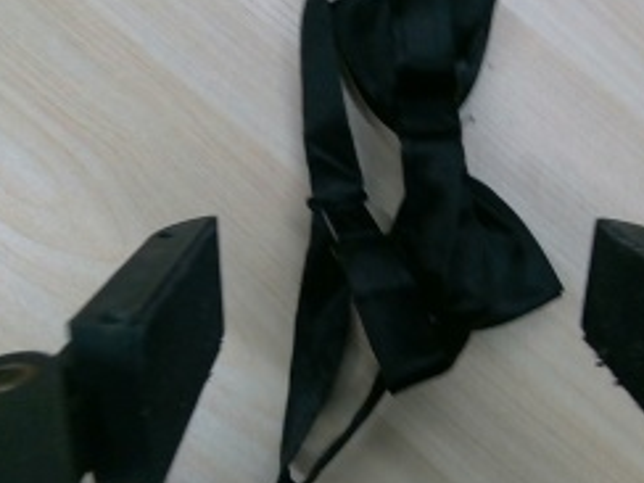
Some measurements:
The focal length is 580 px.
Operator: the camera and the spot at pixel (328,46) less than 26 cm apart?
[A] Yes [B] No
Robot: A
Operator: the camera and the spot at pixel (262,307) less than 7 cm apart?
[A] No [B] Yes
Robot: A
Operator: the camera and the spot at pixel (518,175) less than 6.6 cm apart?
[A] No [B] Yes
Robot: A
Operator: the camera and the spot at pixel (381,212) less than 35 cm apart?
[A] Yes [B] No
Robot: A
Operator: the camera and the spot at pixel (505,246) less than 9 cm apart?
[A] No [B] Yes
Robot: A
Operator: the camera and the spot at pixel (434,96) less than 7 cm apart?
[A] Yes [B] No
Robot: B
